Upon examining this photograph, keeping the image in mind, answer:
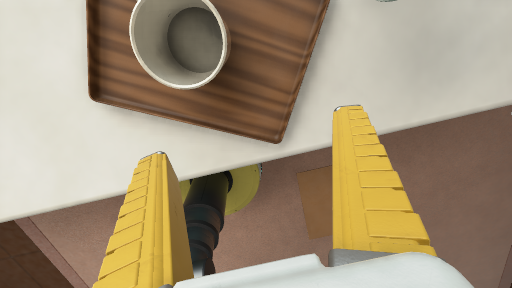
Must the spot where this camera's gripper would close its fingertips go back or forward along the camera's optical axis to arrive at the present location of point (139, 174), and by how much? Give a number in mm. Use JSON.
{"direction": "back", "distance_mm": 35}

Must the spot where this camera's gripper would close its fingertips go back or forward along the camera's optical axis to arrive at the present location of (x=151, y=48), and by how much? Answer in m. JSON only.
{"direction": "forward", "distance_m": 0.076}

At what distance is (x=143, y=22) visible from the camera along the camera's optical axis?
0.22 m

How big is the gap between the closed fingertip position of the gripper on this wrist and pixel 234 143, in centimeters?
20.0

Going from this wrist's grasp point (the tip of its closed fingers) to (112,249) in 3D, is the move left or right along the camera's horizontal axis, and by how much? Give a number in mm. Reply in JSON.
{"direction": "left", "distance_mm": 48}

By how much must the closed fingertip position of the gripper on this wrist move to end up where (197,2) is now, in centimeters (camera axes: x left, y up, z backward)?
(6.0, 15.4, -7.3)

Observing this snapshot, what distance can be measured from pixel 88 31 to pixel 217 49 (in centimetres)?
15.7

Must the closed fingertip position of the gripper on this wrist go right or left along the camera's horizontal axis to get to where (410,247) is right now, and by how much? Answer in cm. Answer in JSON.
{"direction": "right", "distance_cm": 4.1}

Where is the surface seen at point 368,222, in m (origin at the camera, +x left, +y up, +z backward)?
(-0.032, -0.023, -0.065)

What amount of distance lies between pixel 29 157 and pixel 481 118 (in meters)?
1.83

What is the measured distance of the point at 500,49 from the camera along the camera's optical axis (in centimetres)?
32.1

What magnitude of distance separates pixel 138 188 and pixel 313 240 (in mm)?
1647

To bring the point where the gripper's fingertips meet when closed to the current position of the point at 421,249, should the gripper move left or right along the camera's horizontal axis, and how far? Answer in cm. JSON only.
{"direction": "right", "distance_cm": 4.3}

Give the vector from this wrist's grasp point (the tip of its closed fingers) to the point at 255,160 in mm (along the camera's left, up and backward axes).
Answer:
(-2, -26, -213)

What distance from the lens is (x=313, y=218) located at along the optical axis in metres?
1.47

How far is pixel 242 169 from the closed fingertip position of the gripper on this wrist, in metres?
0.86

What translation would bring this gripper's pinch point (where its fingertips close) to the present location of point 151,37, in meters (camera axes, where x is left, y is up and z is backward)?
(0.110, 0.117, -0.077)

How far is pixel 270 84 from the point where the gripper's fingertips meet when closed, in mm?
182

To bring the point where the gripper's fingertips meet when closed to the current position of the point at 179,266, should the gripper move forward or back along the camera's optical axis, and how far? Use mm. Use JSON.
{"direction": "back", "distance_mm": 89}

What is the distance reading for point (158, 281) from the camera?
0.218 ft
